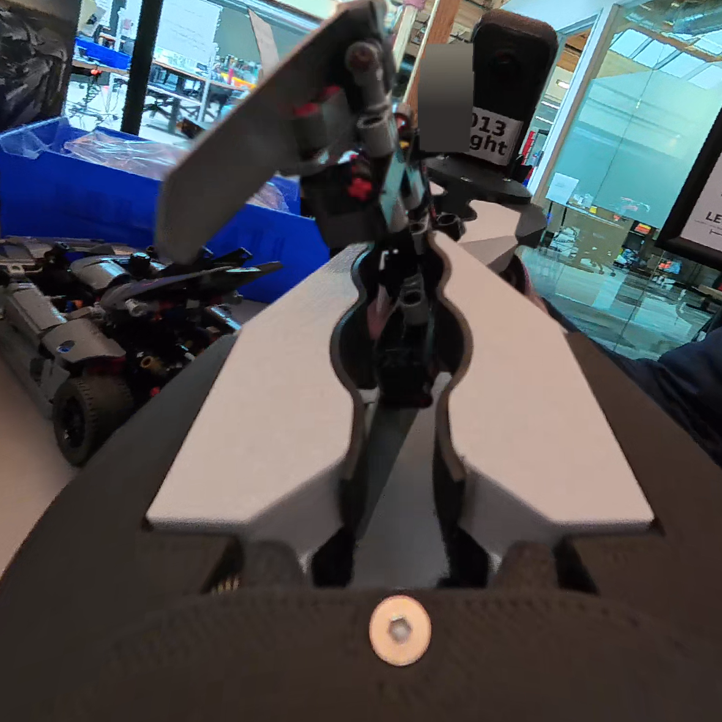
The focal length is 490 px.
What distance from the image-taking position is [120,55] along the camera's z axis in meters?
3.17

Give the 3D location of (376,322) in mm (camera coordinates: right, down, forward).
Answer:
(6, -13, 137)

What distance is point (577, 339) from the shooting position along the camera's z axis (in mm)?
90

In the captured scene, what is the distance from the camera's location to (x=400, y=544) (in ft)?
0.97

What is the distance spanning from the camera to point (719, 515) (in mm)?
63

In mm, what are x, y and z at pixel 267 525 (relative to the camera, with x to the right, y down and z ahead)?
(-11, 20, 69)

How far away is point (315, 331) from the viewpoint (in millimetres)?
96

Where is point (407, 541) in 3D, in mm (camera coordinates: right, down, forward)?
(30, 98, 298)

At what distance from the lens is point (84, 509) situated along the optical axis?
0.07 m

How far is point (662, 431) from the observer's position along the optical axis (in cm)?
7.3

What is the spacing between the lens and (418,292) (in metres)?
0.13

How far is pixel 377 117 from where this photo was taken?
9.8 cm

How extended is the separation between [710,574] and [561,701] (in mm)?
25
